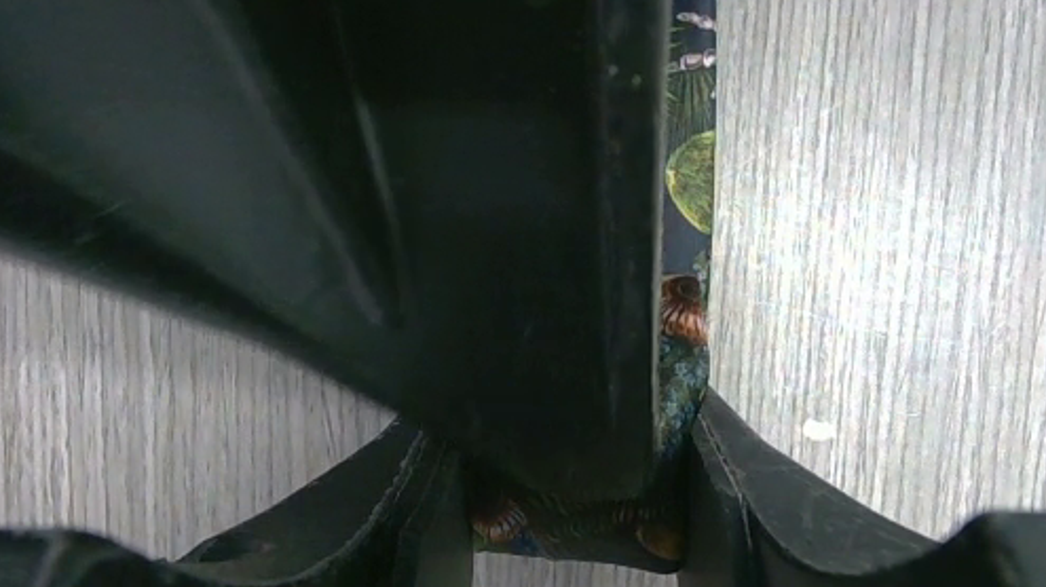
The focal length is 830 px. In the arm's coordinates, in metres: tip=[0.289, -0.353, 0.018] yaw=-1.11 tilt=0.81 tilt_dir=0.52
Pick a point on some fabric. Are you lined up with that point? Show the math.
Fabric: pixel (637, 533)
Spot straight below the gripper: (576, 386)
Offset right in the picture ~ 0.012 m
Offset up in the picture ~ -0.012 m
Picture right, in the arm's axes = (cos(yaw), sin(yaw)) = (cos(-1.11), sin(-1.11)) = (0.445, -0.896)
Picture up, in the arm's axes = (-sin(yaw), cos(yaw)) = (0.896, 0.445)
Move = offset right * picture right + offset up * picture up = 0.012 * (0.445, -0.896) + (-0.012) * (0.896, 0.445) = (-0.005, -0.016) m
New position = tip + move = (0.289, -0.353) + (-0.005, -0.016) = (0.284, -0.369) m
Distance to move = sqrt((-0.005)**2 + (-0.016)**2) = 0.017 m
Lined up (within 0.02 m)? 0.017 < 0.02, so yes
